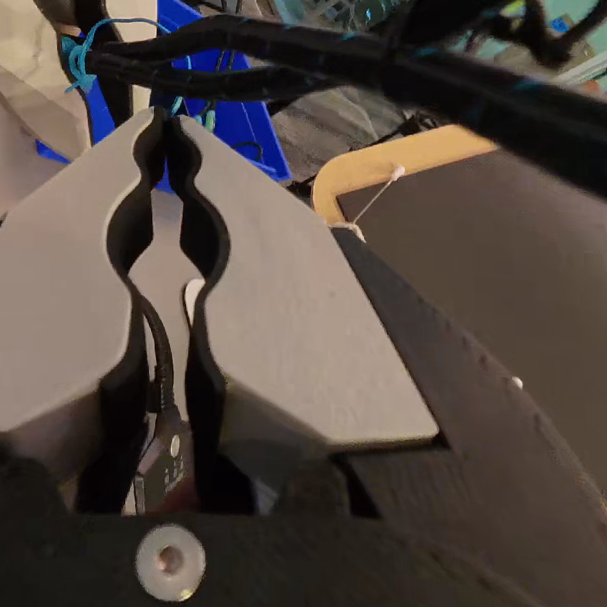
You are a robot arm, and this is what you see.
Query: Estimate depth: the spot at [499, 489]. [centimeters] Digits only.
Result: 7.2
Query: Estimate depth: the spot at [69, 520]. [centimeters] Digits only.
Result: 5.5
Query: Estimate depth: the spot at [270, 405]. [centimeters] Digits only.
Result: 7.2
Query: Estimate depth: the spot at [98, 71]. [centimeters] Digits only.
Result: 14.0
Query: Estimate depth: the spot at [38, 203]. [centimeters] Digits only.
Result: 9.0
